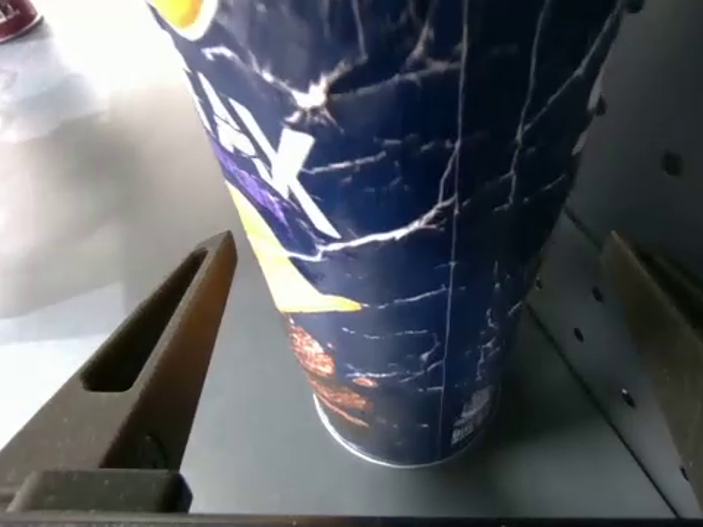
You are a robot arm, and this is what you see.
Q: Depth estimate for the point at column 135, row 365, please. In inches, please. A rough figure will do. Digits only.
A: 4
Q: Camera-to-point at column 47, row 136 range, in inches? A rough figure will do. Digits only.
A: 12
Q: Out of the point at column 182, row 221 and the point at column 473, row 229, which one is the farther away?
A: point at column 182, row 221
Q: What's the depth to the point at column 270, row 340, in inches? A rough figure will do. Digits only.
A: 8
